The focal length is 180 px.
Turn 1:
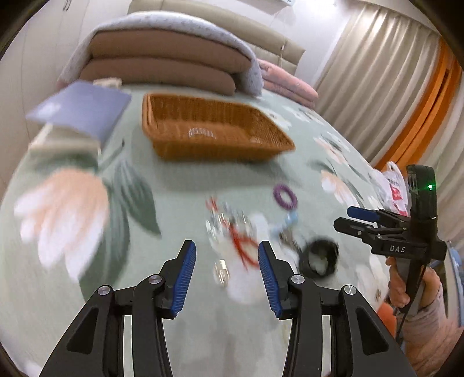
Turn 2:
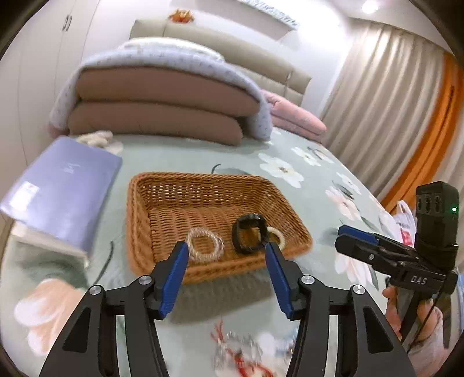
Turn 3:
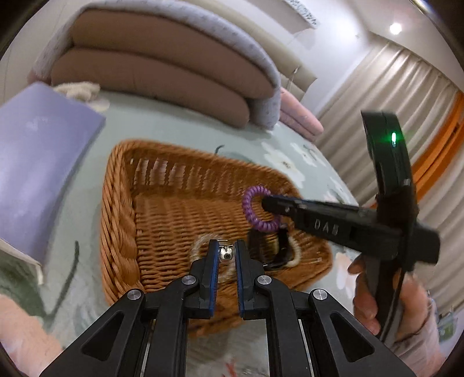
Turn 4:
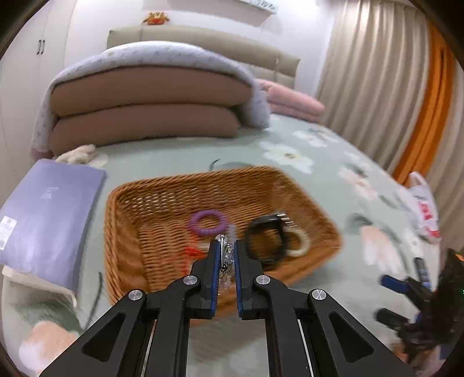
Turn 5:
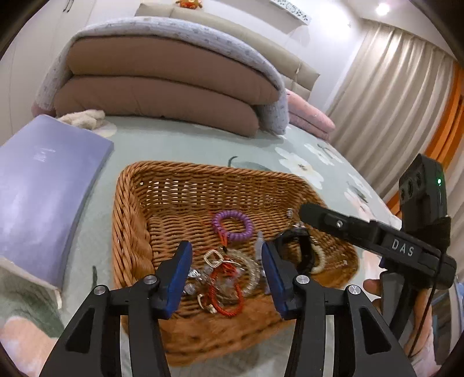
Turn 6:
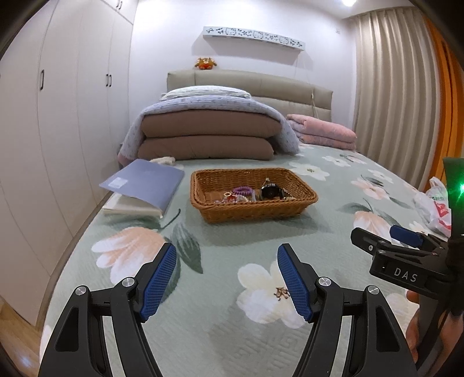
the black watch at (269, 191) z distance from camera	43.7 centimetres
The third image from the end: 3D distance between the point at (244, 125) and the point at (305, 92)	190.2 centimetres
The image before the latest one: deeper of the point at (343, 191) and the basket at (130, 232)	the point at (343, 191)
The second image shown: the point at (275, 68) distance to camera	142.5 centimetres
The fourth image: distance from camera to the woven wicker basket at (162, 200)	24.6 centimetres
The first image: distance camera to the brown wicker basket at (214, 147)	27.0 centimetres
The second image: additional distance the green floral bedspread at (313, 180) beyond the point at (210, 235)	42.0 centimetres
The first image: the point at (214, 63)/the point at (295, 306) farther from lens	the point at (214, 63)
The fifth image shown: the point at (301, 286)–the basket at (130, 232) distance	12.3 centimetres
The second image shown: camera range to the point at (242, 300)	23.7 centimetres
